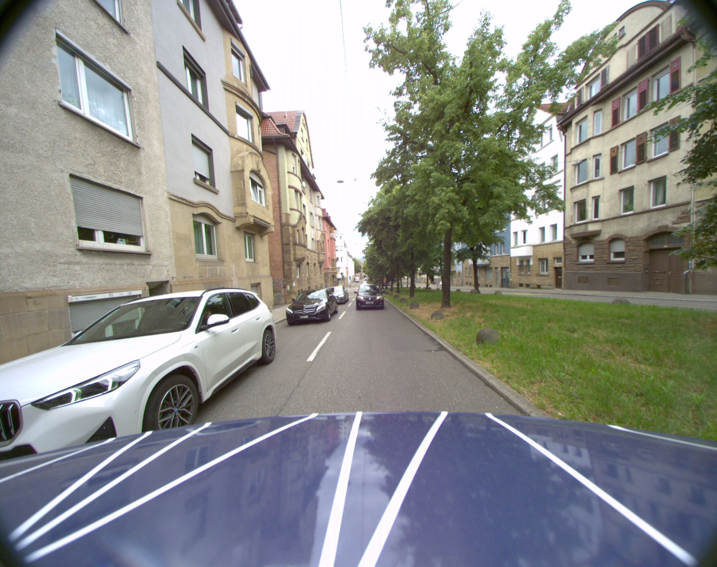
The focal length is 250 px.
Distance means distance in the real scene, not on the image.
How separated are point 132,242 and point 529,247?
32.2 m

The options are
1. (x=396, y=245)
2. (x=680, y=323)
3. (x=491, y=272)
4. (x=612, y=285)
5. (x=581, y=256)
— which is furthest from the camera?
(x=491, y=272)

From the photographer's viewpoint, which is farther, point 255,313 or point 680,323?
point 680,323

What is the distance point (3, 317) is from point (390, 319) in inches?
414

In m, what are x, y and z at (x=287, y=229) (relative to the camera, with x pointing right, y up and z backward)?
(-6.40, 4.97, -22.16)

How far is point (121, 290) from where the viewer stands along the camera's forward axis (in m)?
6.81

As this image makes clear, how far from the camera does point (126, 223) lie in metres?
7.21

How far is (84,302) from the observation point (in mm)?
5893

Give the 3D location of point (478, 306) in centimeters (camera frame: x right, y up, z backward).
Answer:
(559, -93, -1182)

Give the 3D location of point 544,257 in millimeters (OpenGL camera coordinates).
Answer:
(18955, 2996, -25860)

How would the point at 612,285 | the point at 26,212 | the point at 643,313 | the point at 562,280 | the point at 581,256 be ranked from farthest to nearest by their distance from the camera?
the point at 562,280
the point at 581,256
the point at 612,285
the point at 643,313
the point at 26,212

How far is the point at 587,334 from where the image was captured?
566 cm

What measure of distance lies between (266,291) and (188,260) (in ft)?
23.6

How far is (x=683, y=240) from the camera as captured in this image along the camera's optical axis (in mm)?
5277

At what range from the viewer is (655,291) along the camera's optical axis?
16451 mm

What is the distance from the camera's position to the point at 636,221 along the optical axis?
16.9m

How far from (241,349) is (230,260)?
381 inches

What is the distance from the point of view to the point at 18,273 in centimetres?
484

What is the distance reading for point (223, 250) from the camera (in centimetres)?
1187

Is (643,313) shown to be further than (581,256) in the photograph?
No

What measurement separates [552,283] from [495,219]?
74.9ft

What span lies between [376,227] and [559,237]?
19.2m

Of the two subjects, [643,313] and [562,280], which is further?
[562,280]
